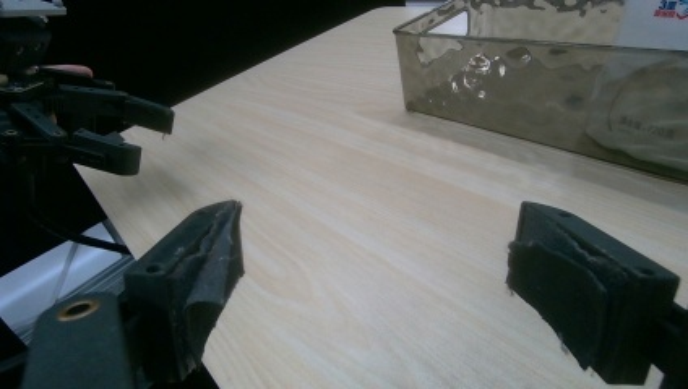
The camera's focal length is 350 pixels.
The spot at pixel (623, 175) lies at roughly 22.4 cm from the camera.
The nearer to the camera, of the spot at pixel (524, 232) and the spot at pixel (278, 177), is the spot at pixel (524, 232).
In this image, the depth of the spot at pixel (189, 51) is roughly 118.9 cm.
In the depth comparison of the spot at pixel (193, 26) and the spot at pixel (252, 230), the closer one is the spot at pixel (252, 230).
